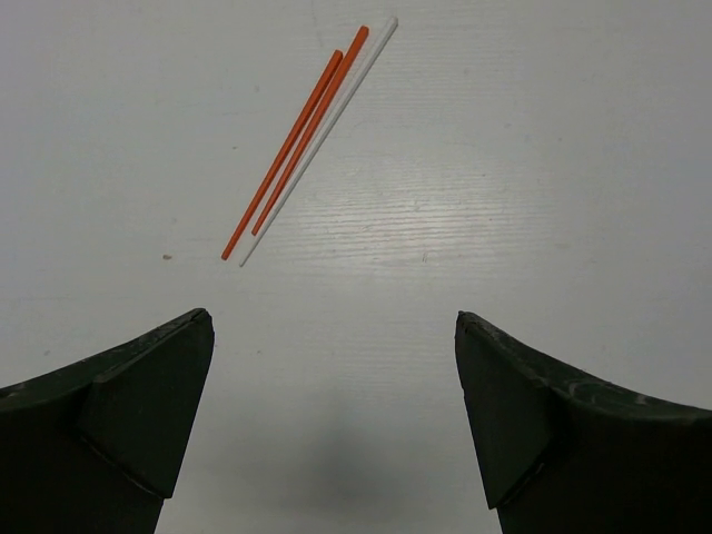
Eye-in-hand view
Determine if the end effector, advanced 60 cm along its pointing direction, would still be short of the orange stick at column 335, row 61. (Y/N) N.
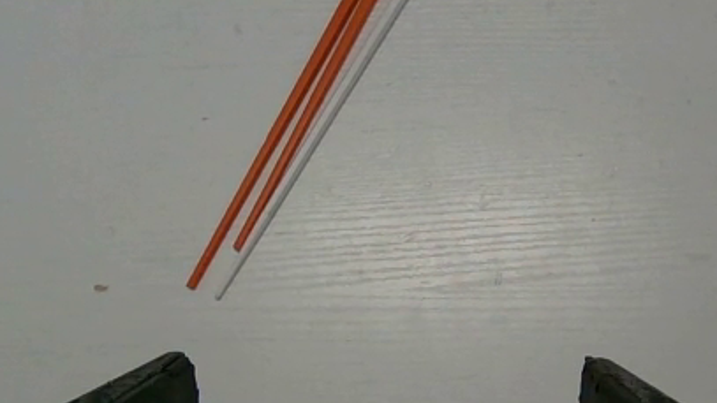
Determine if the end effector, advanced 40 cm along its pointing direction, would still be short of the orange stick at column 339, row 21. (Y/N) N.
